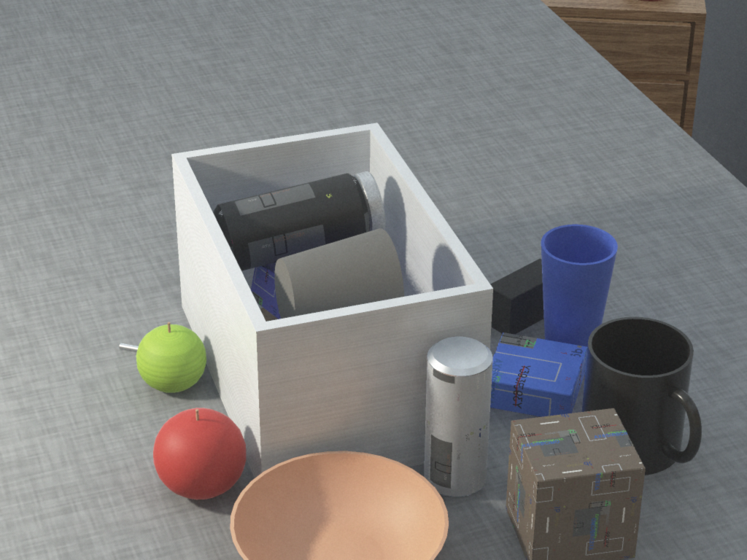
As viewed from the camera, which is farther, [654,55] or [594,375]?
[654,55]

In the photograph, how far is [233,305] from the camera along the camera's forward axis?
4.718 feet

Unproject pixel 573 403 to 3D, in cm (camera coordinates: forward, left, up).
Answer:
(155.9, -18.0, -11.1)

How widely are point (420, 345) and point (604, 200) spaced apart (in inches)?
20.07

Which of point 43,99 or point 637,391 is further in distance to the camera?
point 43,99

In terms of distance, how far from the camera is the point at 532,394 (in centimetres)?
154.2

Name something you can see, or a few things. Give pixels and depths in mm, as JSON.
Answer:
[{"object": "cup", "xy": [575, 281], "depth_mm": 1566}, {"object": "jar", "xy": [300, 218], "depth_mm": 1552}]

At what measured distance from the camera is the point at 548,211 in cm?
185.1

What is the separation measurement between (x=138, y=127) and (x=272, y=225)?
50.7 centimetres

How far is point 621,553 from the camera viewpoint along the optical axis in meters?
1.393

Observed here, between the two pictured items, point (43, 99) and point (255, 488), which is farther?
point (43, 99)

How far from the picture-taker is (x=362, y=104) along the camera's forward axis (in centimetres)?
205.4

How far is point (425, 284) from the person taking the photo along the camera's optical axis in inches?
61.38

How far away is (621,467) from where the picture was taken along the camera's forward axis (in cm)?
134.8

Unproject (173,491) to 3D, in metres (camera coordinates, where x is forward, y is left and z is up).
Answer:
(1.439, 0.166, -0.175)

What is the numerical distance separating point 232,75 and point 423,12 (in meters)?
0.300

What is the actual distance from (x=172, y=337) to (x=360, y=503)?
0.246m

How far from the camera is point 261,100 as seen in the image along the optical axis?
2.060 metres
